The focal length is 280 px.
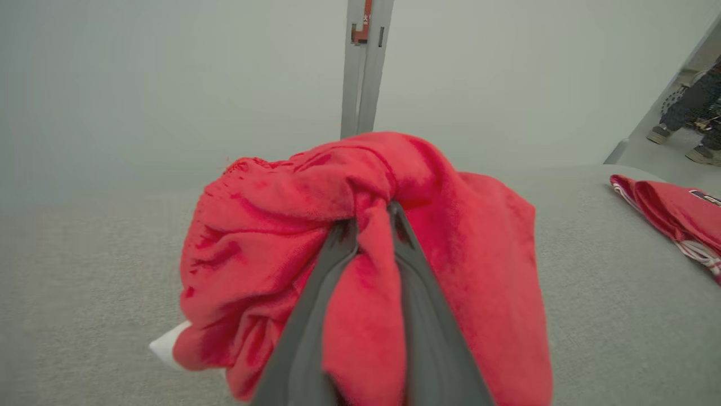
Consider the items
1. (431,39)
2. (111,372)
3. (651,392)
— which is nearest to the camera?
(111,372)

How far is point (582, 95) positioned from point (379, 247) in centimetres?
94.2

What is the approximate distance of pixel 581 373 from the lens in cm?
20.9

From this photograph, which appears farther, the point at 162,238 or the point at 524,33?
the point at 524,33

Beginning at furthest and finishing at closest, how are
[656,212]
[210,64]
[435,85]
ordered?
1. [435,85]
2. [210,64]
3. [656,212]

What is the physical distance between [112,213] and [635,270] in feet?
1.916

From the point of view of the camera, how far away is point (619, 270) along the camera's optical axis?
0.963 ft

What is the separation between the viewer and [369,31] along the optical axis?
514 millimetres

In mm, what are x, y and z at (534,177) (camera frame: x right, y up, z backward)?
(281, 27, -436)

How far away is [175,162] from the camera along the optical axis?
0.594m

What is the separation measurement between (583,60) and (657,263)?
0.581 metres

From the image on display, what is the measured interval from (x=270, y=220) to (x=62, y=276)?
0.886 feet

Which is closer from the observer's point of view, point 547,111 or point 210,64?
point 210,64

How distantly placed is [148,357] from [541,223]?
418 millimetres

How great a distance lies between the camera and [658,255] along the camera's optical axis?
320 mm

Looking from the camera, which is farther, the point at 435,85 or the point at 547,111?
the point at 547,111

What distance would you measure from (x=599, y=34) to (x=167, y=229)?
935 millimetres

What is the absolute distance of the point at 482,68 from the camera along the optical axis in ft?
2.010

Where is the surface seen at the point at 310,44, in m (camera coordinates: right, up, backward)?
(-0.092, 0.277, -0.505)

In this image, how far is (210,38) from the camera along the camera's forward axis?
0.460 m

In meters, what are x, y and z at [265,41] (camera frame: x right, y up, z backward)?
(-0.168, 0.272, -0.483)

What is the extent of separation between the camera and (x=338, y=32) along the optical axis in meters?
0.503

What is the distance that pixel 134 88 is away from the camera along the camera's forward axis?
480 mm
